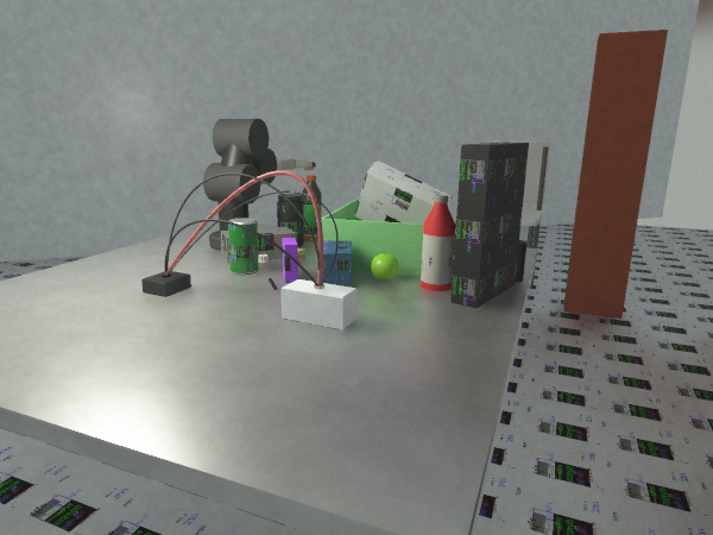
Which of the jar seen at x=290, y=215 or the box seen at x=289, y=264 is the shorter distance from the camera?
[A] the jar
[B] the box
[B]
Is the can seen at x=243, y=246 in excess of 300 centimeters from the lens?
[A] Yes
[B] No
[B]
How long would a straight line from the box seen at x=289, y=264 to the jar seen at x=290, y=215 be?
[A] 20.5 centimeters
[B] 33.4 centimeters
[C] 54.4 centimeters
[B]
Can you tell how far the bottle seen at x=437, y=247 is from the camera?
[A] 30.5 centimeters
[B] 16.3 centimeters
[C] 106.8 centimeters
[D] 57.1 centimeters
[C]
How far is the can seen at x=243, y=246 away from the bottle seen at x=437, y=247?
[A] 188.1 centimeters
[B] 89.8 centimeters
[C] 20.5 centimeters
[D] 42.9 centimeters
[D]
